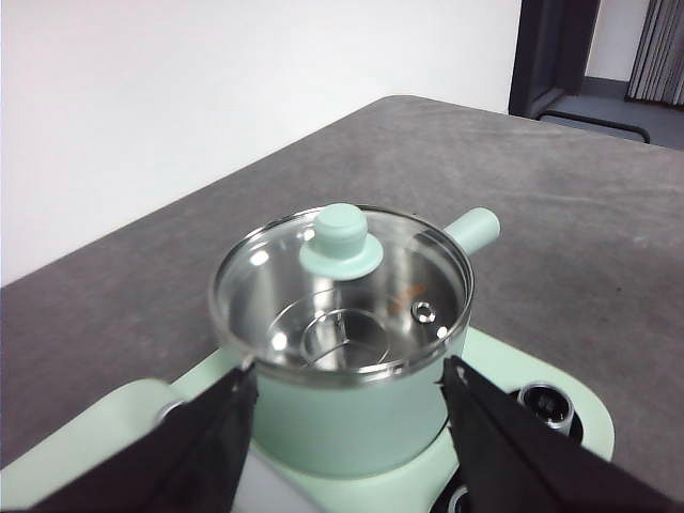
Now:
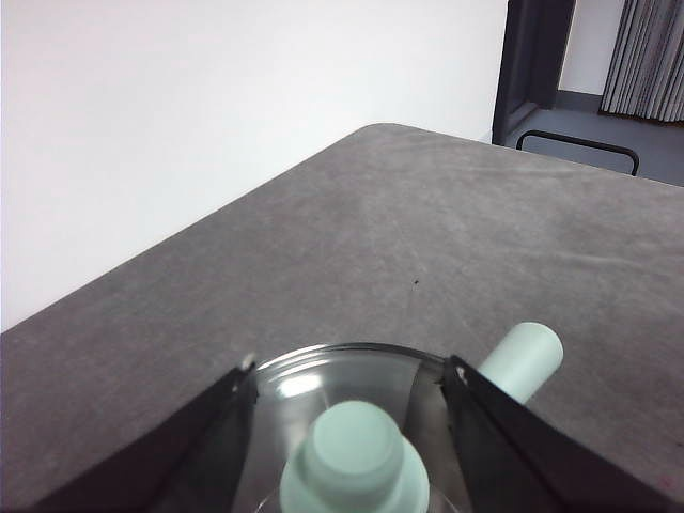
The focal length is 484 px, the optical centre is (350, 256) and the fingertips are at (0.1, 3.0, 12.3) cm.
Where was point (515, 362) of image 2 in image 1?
[464, 229]
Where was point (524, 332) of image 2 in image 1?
[474, 214]
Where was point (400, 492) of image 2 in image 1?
[365, 251]
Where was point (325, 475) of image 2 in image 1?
[323, 229]
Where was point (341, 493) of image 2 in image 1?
[331, 238]
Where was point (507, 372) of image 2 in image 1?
[457, 233]
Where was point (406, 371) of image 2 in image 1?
[384, 224]
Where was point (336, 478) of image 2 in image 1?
[328, 229]
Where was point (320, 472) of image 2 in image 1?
[321, 231]
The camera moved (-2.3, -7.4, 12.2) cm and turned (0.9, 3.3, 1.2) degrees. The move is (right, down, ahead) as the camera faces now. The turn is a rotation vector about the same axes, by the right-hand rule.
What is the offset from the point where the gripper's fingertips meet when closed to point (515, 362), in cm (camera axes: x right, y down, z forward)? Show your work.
Match in image 1: (464, 229)
Lens distortion: small
Corrected for the turn = (464, 229) rotated by (-0.9, -3.3, -1.2) degrees = (434, 235)
Shift in y = 235 - 362 = -127 px
Pixels from centre = 235 - 256 = -21 px
Depth = (focal length * move down - pixels from centre * move ahead) / shift = (484 * (-7.4) - (-21) * 12.2) / (-127) = (-3581.6 - (-256.2)) / (-127) = -3325.4 / (-127) = 26.2 cm
Right of the camera = (x - centre x) * depth / focal length = (515 - 350) * 26.2 / 484 = 8.9 cm
Down from the camera = (y - centre y) * depth / focal length = (362 - 256) * 26.2 / 484 = 5.7 cm
From the fingertips = (right, down, depth) - fingertips = (8.9, 5.7, 26.2) - (0.1, 3.0, 12.3) = (8.8, 2.7, 13.9) cm
Between the fingers? no
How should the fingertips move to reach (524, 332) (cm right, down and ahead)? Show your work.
Match in image 1: (474, 214)
Lens distortion: small
Corrected for the turn = (474, 214) rotated by (-0.9, -3.3, -1.2) degrees = (444, 220)
Shift in y = 220 - 332 = -112 px
Pixels from centre = 220 - 256 = -36 px
Depth = (focal length * move down - pixels from centre * move ahead) / shift = (484 * (-7.4) - (-36) * 12.2) / (-112) = (-3581.6 - (-439.2)) / (-112) = -3142.4 / (-112) = 28.1 cm
Right of the camera = (x - centre x) * depth / focal length = (524 - 350) * 28.1 / 484 = 10.1 cm
Down from the camera = (y - centre y) * depth / focal length = (332 - 256) * 28.1 / 484 = 4.4 cm
From the fingertips = (right, down, depth) - fingertips = (10.1, 4.4, 28.1) - (0.1, 3.0, 12.3) = (10.0, 1.4, 15.8) cm
Between the fingers? no
